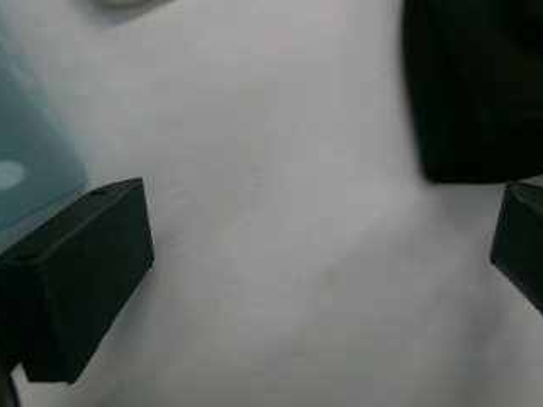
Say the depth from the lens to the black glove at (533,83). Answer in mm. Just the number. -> 105
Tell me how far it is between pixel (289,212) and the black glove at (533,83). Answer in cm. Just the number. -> 8.4
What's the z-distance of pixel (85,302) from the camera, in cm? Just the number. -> 6.6
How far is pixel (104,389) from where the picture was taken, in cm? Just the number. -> 9.2
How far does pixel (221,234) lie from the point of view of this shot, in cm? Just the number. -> 11.0
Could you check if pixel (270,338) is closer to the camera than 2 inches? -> no
